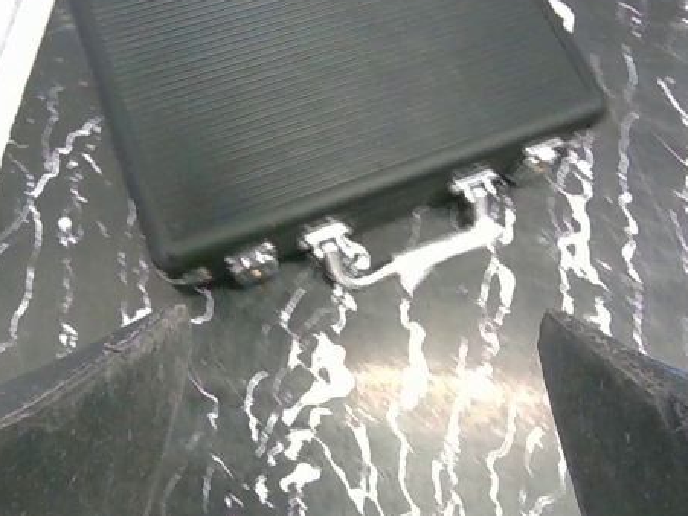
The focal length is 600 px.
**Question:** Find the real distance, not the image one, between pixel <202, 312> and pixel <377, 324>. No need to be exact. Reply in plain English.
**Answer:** I get 11 centimetres.

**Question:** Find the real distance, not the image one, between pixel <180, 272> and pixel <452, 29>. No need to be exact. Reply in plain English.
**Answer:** I get 23 centimetres.

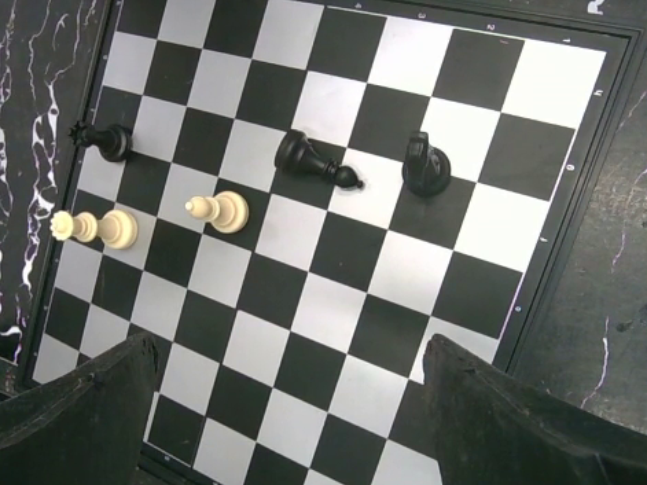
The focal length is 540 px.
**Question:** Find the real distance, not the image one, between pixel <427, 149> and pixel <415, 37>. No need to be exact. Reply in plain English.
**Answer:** I get 8 centimetres.

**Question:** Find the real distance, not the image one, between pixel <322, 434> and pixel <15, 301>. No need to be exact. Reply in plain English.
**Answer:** I get 27 centimetres.

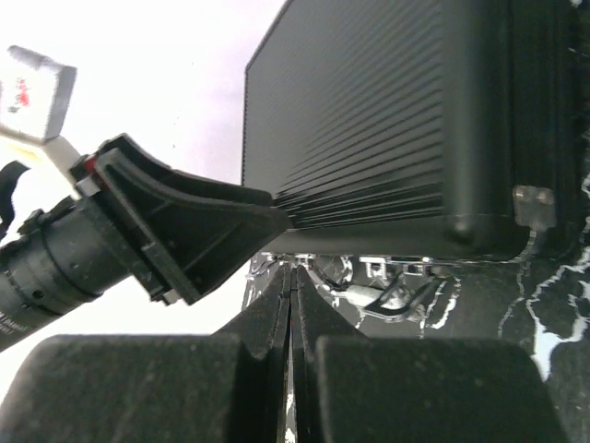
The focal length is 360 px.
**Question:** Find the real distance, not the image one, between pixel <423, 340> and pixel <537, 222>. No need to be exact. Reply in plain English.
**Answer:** I get 12 centimetres.

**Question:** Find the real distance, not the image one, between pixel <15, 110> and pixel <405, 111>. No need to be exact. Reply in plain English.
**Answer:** I get 19 centimetres.

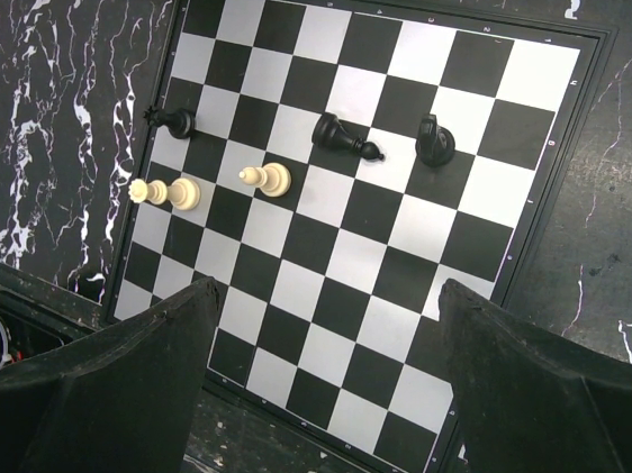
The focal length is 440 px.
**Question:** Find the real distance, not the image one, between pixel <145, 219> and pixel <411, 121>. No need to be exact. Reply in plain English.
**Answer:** I get 23 centimetres.

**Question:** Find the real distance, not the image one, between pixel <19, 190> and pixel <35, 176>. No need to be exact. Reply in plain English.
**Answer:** I get 3 centimetres.

